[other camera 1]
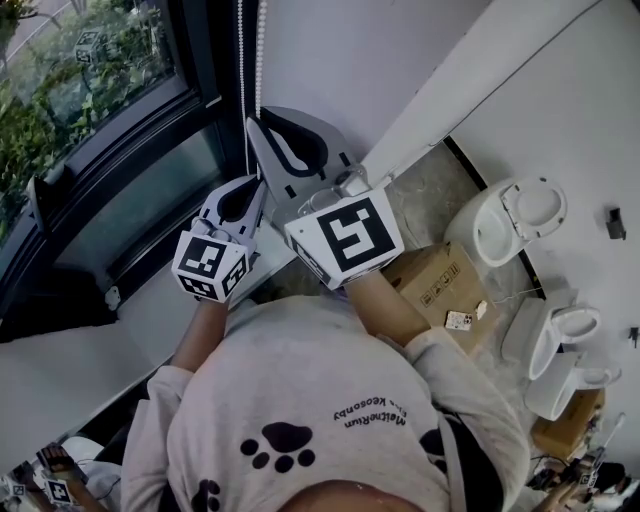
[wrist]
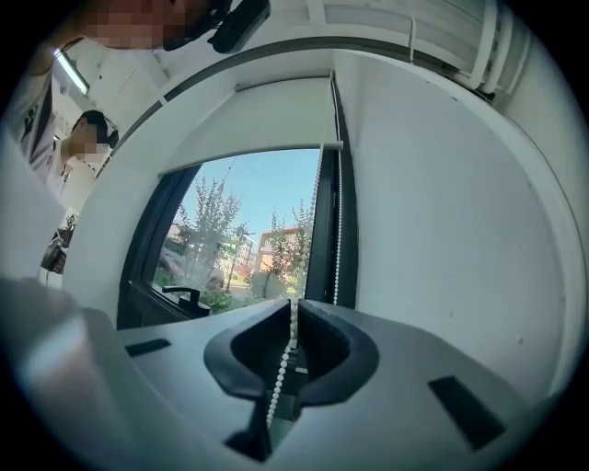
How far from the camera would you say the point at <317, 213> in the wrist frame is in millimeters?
310 mm.
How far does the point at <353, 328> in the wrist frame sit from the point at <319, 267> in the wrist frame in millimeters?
208 mm.
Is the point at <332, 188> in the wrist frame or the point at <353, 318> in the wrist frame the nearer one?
The point at <353, 318> in the wrist frame.
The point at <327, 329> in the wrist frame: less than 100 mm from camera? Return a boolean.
True
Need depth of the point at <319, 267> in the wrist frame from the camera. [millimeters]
264 mm.
